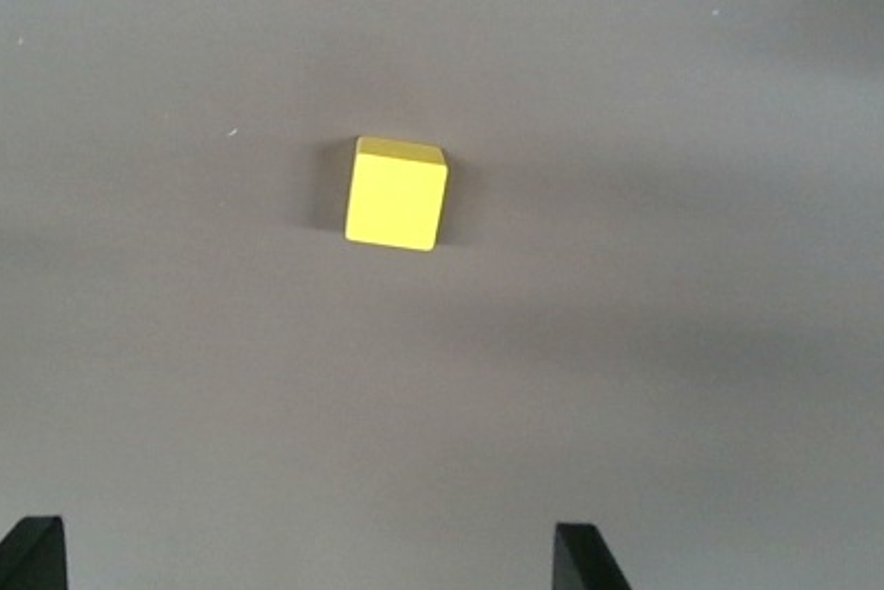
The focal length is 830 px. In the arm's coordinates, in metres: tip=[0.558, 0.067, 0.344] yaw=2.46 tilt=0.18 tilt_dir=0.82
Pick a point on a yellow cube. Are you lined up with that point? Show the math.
Yellow cube: pixel (398, 174)
Where the gripper would land: (353, 187)
Error right in the image ≈ 0.025 m
Error up in the image ≈ 0.007 m
Image right, in the arm's axes = (cos(yaw), sin(yaw)) = (cos(2.46), sin(2.46)) = (-0.777, 0.630)
Image up, in the arm's axes = (-sin(yaw), cos(yaw)) = (-0.630, -0.777)
Move = error right × image right + error up × image up = 0.025 × (-0.777, 0.630) + 0.007 × (-0.630, -0.777) = (-0.024, 0.010) m
New position = tip + move = (0.558, 0.067) + (-0.024, 0.010) = (0.534, 0.077) m
Length of the move = √((-0.024)² + 0.010²) = 0.026 m
Lined up (within 0.02 m)? 0.026 ≥ 0.02, so no
